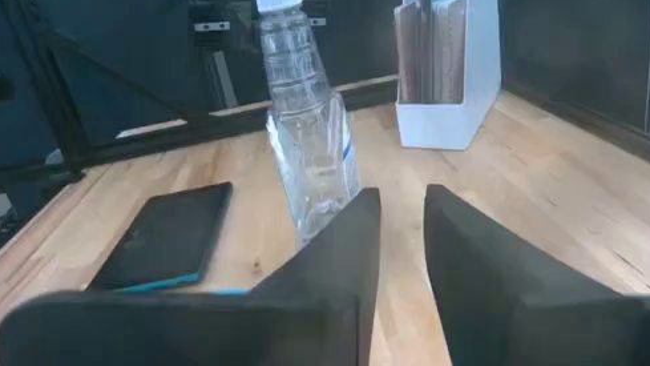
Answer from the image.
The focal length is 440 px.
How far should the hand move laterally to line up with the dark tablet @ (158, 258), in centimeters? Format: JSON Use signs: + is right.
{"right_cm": -20.7}
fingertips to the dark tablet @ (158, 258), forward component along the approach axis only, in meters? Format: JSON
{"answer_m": 0.252}
